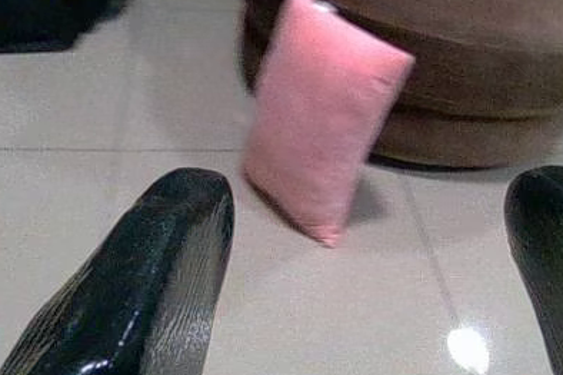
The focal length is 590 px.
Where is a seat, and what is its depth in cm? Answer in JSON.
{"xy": [513, 40], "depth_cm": 95.3}
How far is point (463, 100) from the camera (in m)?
1.025
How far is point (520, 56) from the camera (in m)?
0.963
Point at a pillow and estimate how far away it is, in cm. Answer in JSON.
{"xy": [332, 79], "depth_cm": 87.5}
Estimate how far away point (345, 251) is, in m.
1.012
